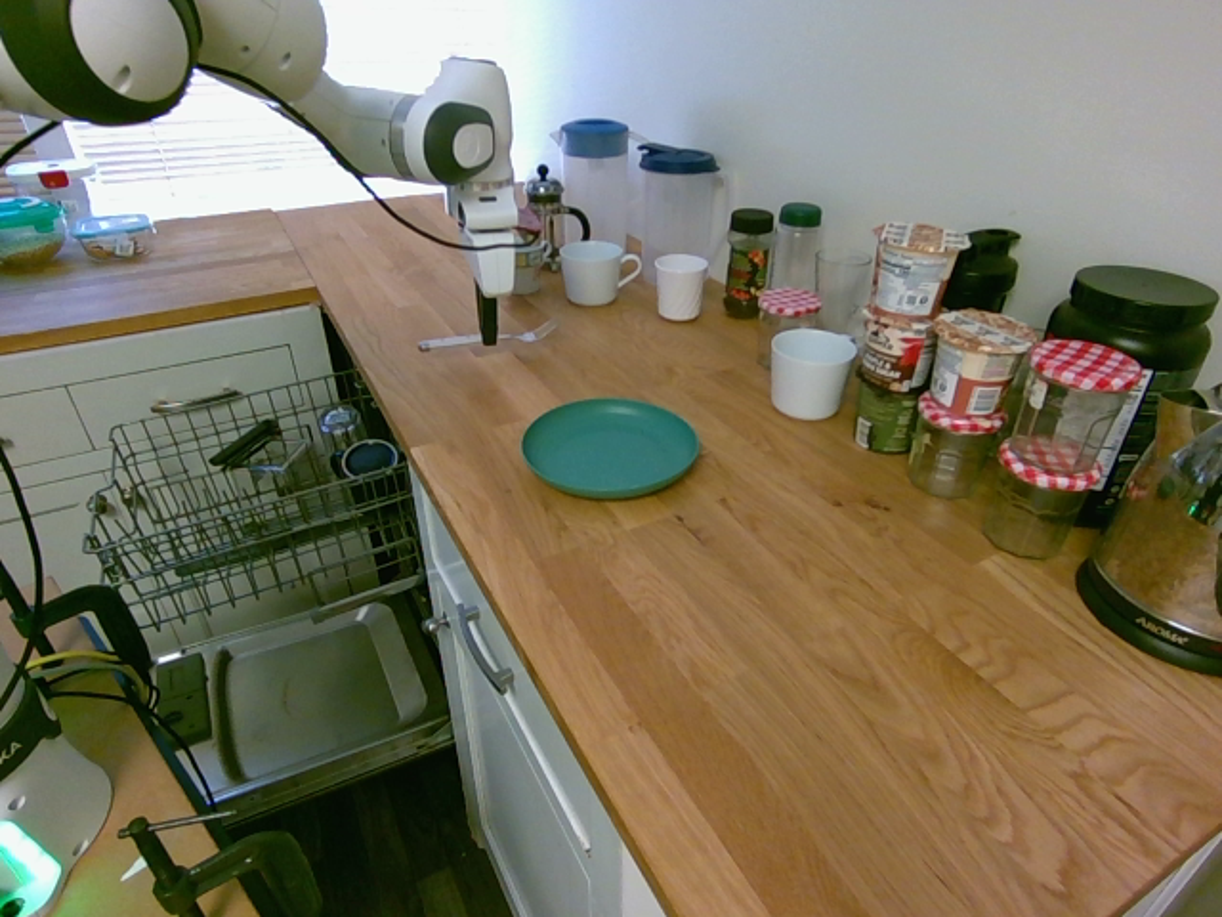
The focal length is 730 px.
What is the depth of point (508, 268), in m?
0.884
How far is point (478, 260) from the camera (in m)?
0.871
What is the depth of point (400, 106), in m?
0.781
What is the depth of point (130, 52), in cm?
42.8
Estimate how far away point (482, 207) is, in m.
0.867
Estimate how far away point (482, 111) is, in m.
0.813
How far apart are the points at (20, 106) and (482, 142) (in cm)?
43.8
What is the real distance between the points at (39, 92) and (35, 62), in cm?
2.5
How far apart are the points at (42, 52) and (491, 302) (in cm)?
59.6
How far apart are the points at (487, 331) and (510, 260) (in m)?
0.151
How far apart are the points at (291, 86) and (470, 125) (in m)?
0.220
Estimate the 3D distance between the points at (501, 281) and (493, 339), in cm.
14.3
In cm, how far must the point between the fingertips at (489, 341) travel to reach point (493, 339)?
1.2
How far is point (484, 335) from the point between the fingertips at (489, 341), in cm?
2.0
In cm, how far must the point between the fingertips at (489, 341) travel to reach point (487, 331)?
2.3
